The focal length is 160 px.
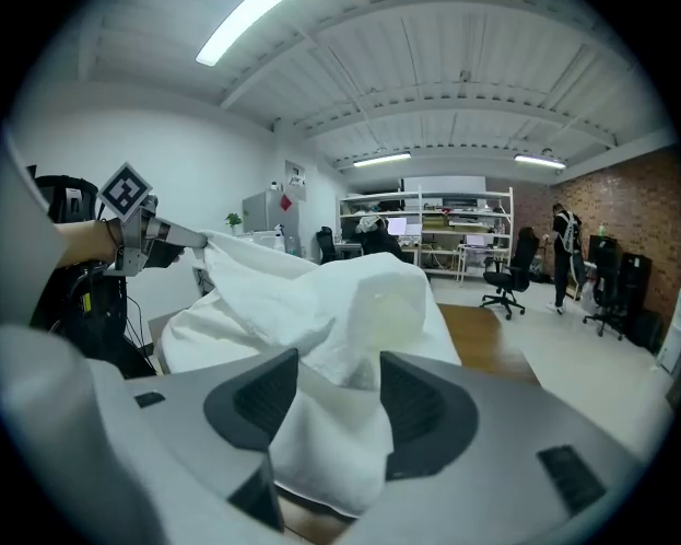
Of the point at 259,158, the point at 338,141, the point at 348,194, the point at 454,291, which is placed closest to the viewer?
the point at 259,158

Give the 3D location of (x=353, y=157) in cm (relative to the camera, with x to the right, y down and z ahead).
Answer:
(32.2, -277.7, 346.5)

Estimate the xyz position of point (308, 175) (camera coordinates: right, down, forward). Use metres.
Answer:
(-0.545, -1.678, 2.570)

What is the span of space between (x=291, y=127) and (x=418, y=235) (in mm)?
2785

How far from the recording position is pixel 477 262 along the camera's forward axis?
2.992 meters

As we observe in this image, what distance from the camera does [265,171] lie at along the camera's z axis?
6.579ft

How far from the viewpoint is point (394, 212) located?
327.5cm

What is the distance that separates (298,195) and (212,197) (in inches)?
50.73

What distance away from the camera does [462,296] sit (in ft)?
7.254

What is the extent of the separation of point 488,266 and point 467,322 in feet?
11.777

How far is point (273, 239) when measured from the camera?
1.240 metres

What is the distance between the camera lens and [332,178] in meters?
3.657

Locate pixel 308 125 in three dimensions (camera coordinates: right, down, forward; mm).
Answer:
(-522, -2462, 2169)

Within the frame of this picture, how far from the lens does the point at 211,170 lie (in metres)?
1.368

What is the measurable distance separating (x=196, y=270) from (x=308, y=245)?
1731 mm

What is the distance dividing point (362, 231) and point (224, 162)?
1.966 metres

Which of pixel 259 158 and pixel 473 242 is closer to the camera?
pixel 259 158

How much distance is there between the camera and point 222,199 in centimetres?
156.2

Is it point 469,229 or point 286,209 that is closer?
point 286,209

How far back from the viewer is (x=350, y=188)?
14.939 feet

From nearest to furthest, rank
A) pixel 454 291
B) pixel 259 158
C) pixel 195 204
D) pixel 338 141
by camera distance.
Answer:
pixel 195 204
pixel 259 158
pixel 454 291
pixel 338 141

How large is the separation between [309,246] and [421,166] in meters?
3.192

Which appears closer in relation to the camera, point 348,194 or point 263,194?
point 263,194
